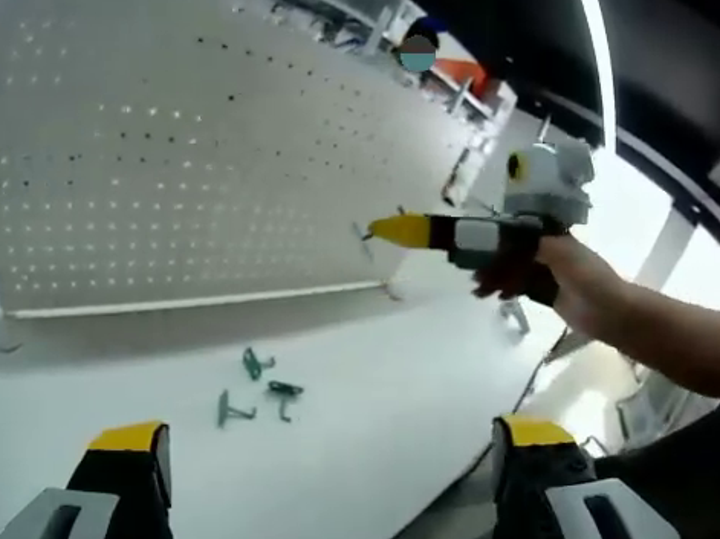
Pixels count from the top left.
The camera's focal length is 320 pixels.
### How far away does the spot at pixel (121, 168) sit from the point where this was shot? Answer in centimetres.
24.7 centimetres

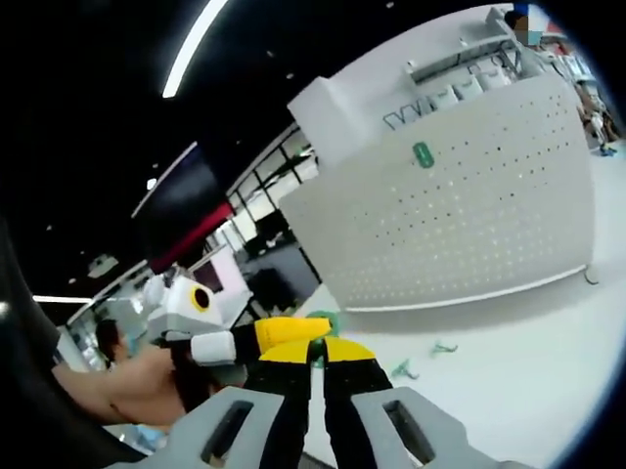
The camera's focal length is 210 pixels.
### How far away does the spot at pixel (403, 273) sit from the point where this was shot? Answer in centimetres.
41.6 centimetres

